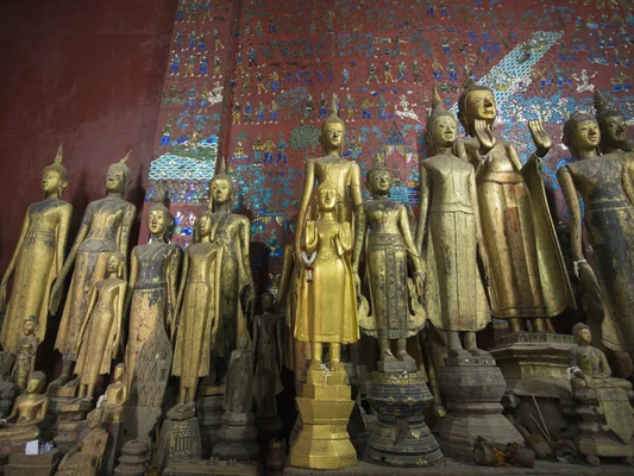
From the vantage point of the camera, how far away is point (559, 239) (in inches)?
191

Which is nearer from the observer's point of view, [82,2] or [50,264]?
[50,264]

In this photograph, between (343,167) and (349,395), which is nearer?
(349,395)

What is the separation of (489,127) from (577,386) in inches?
111

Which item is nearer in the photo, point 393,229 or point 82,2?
point 393,229

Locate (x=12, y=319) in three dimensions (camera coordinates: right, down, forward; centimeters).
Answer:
(-345, 92, 440)

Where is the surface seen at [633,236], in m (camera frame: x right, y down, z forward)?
(3.12, -0.02, 4.01)

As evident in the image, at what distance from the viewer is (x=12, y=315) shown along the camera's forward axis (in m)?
4.41

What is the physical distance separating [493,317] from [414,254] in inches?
61.0

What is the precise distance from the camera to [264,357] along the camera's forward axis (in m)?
4.07

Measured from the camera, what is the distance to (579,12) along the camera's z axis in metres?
6.45

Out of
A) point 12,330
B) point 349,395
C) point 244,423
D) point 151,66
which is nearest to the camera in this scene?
point 349,395

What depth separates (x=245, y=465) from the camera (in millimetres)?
2920

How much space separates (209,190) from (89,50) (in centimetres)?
414

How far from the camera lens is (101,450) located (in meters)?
3.21

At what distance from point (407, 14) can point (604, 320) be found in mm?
5407

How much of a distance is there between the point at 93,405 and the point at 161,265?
1665 mm

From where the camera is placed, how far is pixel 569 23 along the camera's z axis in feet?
21.0

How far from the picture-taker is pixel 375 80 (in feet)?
20.5

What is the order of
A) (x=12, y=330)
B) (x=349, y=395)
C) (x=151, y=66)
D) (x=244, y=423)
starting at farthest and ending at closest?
1. (x=151, y=66)
2. (x=12, y=330)
3. (x=244, y=423)
4. (x=349, y=395)

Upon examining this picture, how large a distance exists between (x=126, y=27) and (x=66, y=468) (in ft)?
22.3

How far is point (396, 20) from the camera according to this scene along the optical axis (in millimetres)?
6607

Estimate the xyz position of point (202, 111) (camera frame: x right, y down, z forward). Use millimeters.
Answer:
(-1624, -1799, 5600)
